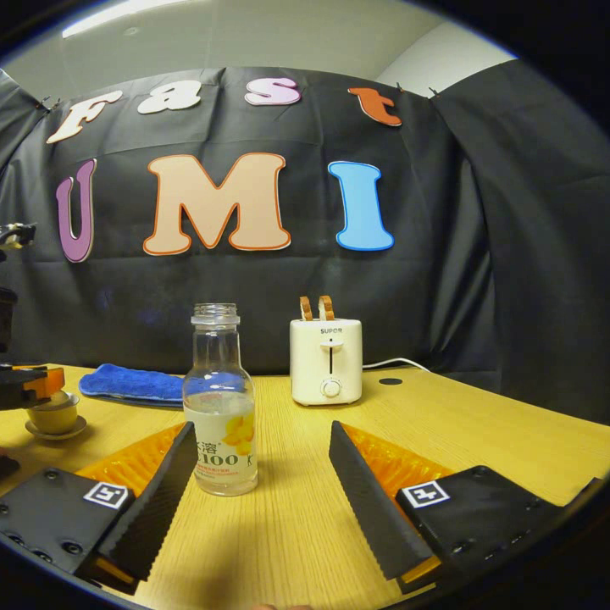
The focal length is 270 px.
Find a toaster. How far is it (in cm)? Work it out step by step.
Location: (326, 361)
Edges: (290, 351), (363, 351)
Span in pixels = 363 − 290 = 73 px
Actual span ≈ 14.7 cm
Distance from the camera = focal length × actual span / span in pixels = 270 × 14.7 / 73 = 54.4 cm
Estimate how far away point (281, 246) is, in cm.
73.8
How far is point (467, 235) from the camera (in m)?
0.704
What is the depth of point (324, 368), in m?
0.504
